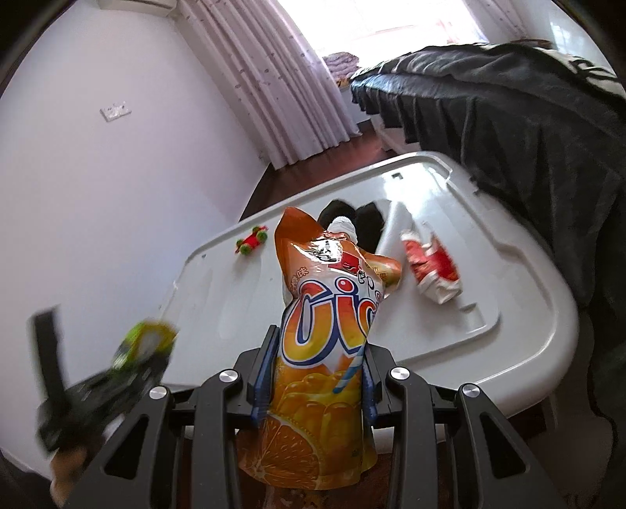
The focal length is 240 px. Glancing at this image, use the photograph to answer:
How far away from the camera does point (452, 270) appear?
18.4 centimetres

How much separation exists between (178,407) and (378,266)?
0.115 m

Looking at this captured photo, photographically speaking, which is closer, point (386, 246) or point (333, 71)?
point (386, 246)

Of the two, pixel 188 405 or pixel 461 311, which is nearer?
pixel 188 405

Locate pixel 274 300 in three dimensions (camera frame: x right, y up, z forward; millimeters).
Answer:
(-54, -39, 309)

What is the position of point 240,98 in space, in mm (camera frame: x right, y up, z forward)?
(-622, 1420, 1531)

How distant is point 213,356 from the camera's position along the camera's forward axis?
28.7 centimetres

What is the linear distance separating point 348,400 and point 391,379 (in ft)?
0.063

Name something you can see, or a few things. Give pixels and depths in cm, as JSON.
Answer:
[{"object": "black cloth", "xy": [367, 223], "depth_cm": 26.2}, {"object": "shiny orange drink pouch", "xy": [328, 341], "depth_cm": 8.9}]

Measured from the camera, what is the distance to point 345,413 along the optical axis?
78 mm

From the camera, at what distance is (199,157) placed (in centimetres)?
111.7

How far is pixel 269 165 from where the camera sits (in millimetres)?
2013

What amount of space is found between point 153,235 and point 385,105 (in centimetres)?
94.1

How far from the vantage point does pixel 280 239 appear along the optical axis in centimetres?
12.8

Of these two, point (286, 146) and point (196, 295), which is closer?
point (196, 295)

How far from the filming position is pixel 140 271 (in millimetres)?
667

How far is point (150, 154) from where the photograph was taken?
0.780 meters

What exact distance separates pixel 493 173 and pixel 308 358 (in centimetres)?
33.0
